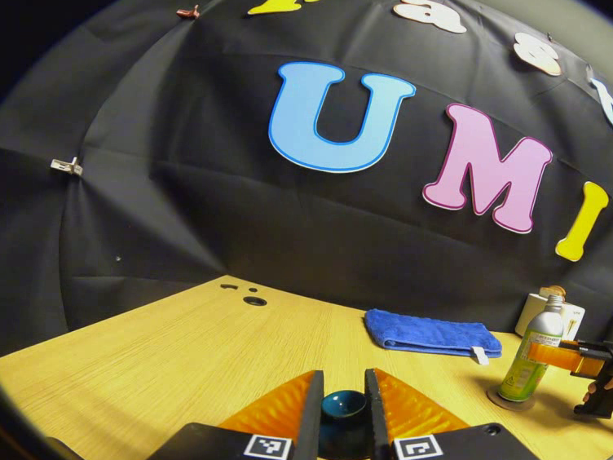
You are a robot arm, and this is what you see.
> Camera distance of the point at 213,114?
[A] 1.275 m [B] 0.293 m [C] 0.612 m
C
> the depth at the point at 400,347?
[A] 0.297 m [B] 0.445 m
B
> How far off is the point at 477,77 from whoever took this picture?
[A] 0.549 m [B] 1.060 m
A
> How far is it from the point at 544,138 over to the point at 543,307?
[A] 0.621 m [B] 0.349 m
A
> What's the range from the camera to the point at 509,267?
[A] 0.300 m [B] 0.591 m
B
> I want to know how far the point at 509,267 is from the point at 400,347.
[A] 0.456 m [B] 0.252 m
A
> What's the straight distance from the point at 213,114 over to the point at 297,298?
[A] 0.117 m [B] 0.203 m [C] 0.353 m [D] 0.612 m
D
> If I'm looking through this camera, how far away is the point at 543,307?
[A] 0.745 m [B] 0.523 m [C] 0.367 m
B
